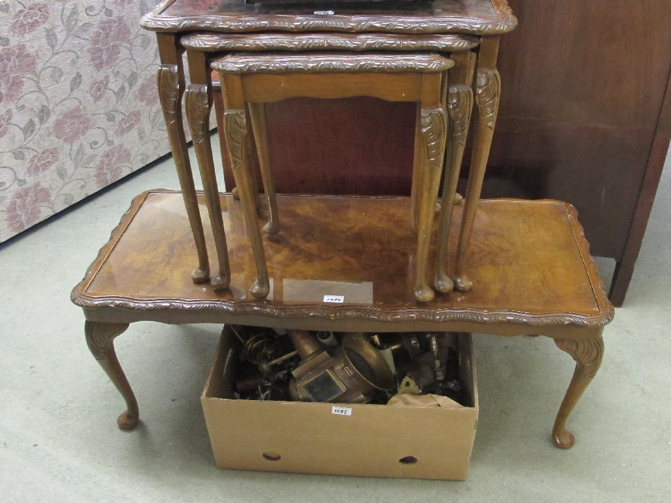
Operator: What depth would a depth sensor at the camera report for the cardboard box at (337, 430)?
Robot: 1.77 m
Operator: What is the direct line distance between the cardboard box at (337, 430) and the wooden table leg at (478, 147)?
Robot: 0.58 m
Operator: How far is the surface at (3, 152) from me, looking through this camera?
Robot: 2.40 m
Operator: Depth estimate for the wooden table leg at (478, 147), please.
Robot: 1.65 m
